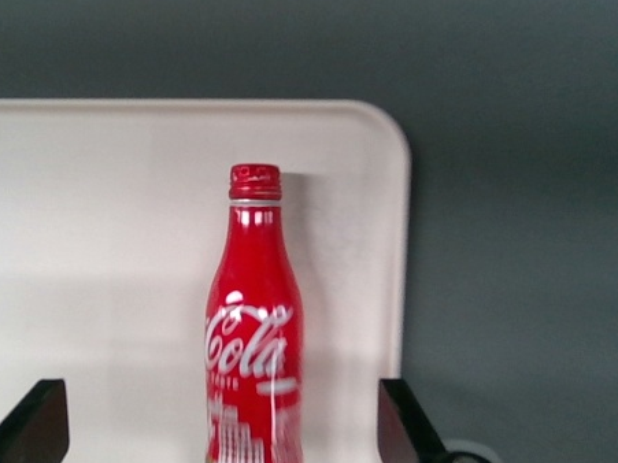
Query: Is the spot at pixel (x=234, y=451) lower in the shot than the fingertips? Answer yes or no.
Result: yes
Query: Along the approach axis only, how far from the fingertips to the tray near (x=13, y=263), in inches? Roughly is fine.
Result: 8 in
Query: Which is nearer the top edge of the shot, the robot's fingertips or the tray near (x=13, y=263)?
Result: the tray near (x=13, y=263)
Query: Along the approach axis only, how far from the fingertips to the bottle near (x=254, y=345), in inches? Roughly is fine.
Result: 5 in
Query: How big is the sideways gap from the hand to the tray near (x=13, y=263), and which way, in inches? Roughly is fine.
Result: 6 in left
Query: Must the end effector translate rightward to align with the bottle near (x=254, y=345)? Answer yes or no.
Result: yes
